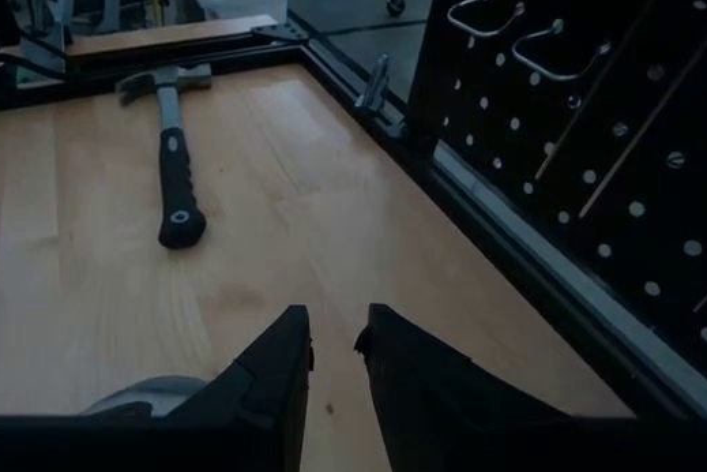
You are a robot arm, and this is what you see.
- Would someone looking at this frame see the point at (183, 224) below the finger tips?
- no
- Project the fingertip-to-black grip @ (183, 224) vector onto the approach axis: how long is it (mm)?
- 216 mm
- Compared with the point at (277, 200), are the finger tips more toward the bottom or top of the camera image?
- bottom
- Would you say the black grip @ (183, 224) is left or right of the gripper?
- left
